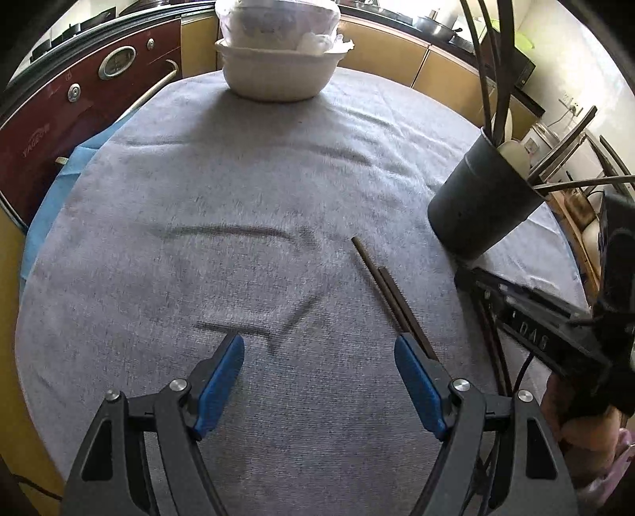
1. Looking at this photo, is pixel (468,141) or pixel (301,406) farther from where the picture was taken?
The more distant is pixel (468,141).
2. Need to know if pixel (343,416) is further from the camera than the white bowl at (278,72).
no
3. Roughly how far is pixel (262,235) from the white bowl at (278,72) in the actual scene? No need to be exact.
It's about 207 millimeters.
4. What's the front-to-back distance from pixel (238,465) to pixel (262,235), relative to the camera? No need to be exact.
Something like 65 millimeters.
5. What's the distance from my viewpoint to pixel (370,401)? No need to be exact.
Close to 131 millimeters.
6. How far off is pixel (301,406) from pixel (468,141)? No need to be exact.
The distance is about 486 millimeters.
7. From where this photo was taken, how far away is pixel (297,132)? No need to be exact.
229 millimeters.
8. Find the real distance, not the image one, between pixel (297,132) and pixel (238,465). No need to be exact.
I get 289 millimeters.
